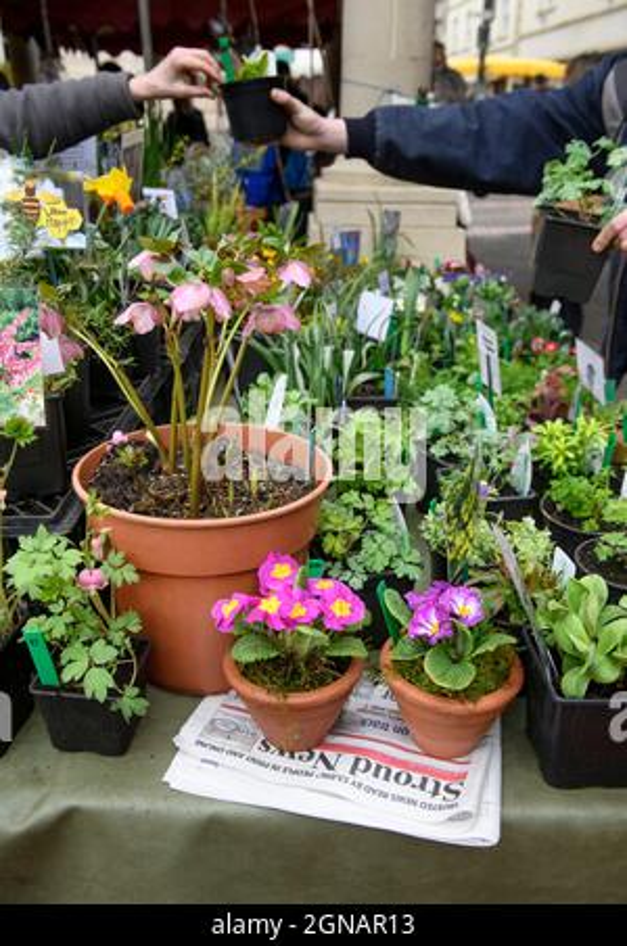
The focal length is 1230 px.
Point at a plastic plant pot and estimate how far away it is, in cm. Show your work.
Position in the image: (567, 259)
Edges: (565, 218), (569, 301)
Apparent size = sqrt((569 - 565)^2 + (301 - 218)^2) = 83 px
True size ≈ 10.7 cm
Distance from the camera = focal length * true size / apparent size = 1230 * 10.7 / 83 = 158.6 cm
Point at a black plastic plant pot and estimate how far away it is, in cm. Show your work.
Position in the image: (88, 717)
Edges: (47, 725), (145, 688)
Apparent size = sqrt((145 - 47)^2 + (725 - 688)^2) = 105 px
True size ≈ 9.1 cm
Distance from the camera = focal length * true size / apparent size = 1230 * 9.1 / 105 = 106.6 cm
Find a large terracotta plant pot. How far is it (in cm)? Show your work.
Position in the image: (203, 562)
Edges: (149, 677), (291, 435)
Apparent size = sqrt((291 - 149)^2 + (677 - 435)^2) = 281 px
True size ≈ 25.3 cm
Distance from the camera = focal length * true size / apparent size = 1230 * 25.3 / 281 = 110.7 cm
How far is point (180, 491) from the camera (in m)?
1.16
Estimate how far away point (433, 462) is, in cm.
145.3
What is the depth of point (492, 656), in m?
1.07
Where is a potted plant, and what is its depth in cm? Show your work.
Position in the image: (201, 460)
Edges: (184, 690), (226, 239)
Apparent size = sqrt((226 - 184)^2 + (690 - 239)^2) = 453 px
True size ≈ 41.5 cm
Distance from the camera = focal length * true size / apparent size = 1230 * 41.5 / 453 = 112.7 cm
